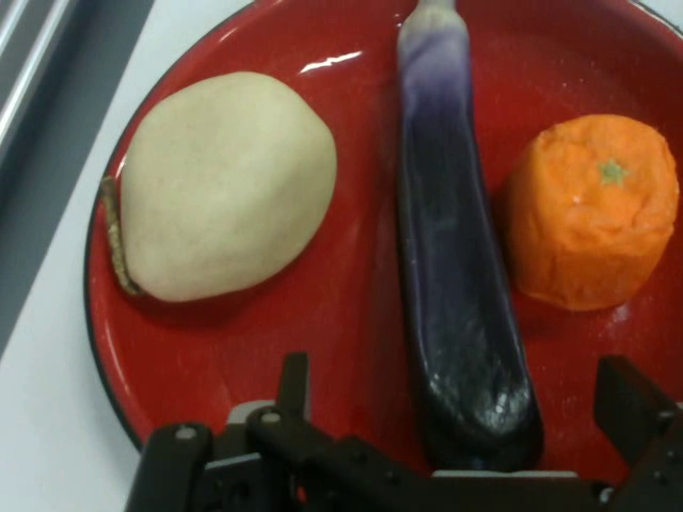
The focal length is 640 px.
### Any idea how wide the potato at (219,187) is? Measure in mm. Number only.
85

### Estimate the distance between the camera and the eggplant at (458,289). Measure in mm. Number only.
212

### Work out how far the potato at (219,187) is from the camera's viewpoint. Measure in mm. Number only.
212

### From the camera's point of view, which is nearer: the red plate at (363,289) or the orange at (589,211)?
orange

